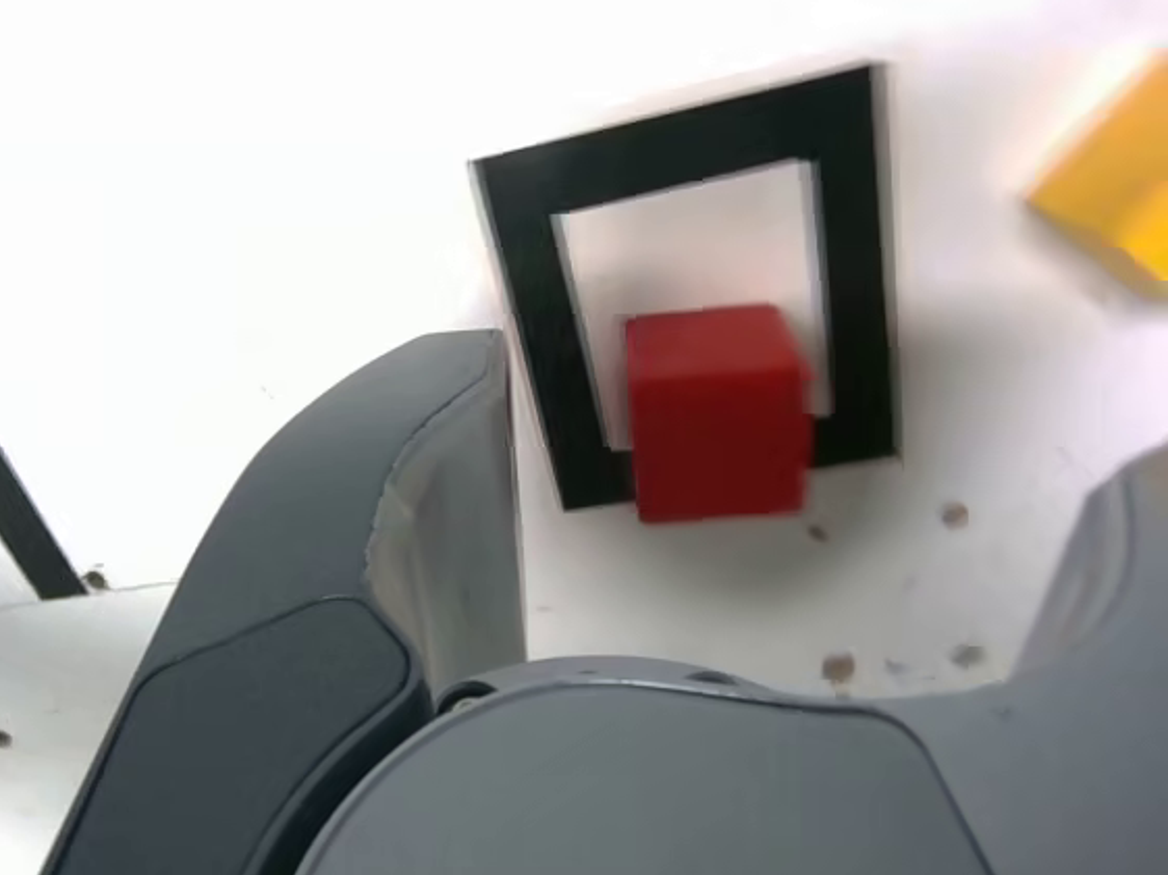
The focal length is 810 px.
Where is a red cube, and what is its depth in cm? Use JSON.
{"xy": [718, 377], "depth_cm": 18.3}
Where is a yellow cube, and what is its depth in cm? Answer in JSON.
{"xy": [1106, 194], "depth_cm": 17.2}
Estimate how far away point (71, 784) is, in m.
0.331
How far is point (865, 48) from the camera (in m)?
0.182
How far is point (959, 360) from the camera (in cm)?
21.4
